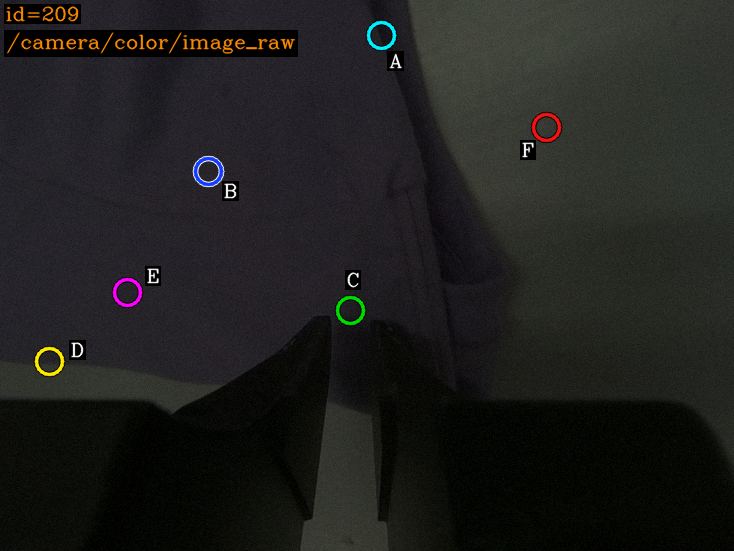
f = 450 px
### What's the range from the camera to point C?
16.5 centimeters

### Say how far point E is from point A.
16.6 centimeters

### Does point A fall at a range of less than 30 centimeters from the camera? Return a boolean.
true

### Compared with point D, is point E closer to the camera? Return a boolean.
true

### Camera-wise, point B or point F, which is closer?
point F

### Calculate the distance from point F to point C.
8.7 centimeters

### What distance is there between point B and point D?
17.0 centimeters

